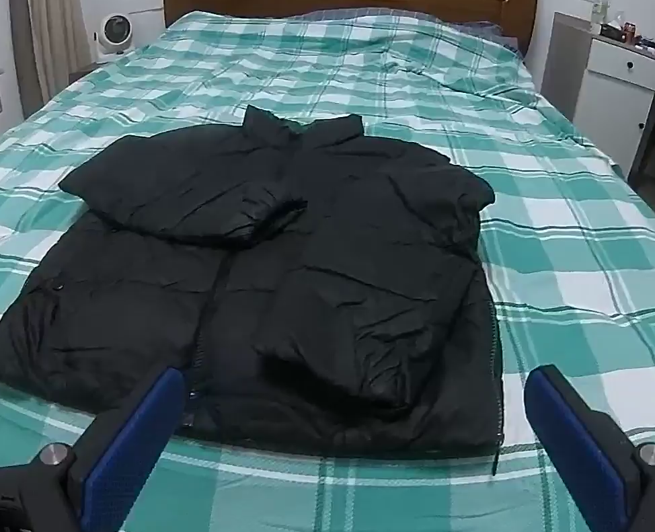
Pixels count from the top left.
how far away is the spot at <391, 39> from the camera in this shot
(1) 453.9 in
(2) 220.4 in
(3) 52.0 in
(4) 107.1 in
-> (3)
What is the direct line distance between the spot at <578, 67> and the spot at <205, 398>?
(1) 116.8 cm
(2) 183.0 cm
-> (2)
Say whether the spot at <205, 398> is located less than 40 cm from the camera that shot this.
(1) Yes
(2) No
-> (1)
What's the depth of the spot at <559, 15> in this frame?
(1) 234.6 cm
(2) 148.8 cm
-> (2)
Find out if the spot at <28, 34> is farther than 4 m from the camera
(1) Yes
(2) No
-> (2)
